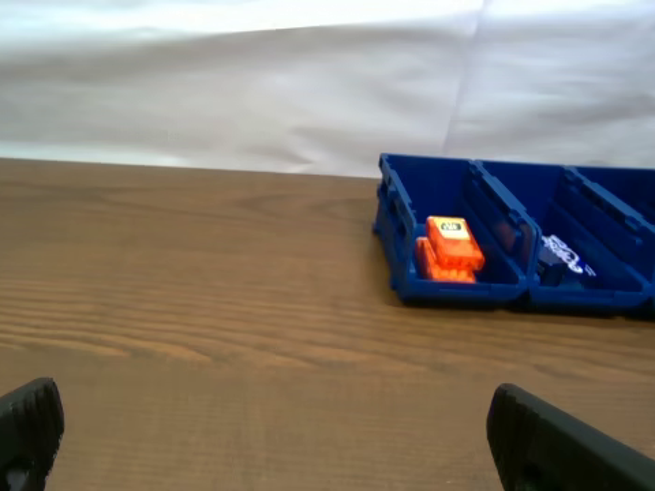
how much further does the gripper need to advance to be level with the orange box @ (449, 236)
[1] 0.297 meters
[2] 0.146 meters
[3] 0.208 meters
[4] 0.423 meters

1

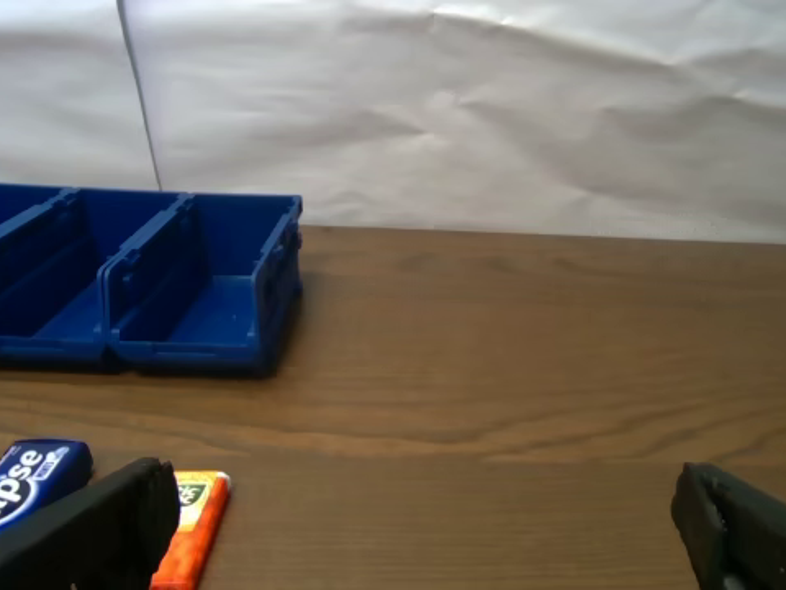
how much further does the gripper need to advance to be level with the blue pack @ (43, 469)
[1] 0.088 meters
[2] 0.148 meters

1

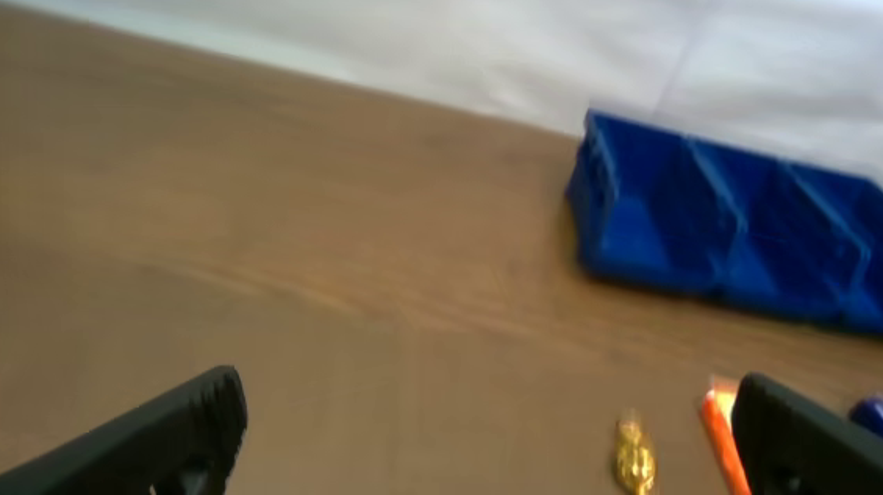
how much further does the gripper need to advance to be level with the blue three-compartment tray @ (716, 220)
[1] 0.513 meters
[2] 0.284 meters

2

